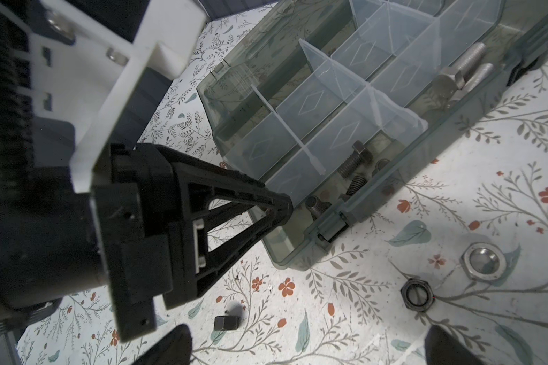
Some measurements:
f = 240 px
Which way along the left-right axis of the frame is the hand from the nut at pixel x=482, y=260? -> left
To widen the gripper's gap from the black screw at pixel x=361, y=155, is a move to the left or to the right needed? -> left
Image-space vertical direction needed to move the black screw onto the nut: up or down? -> down
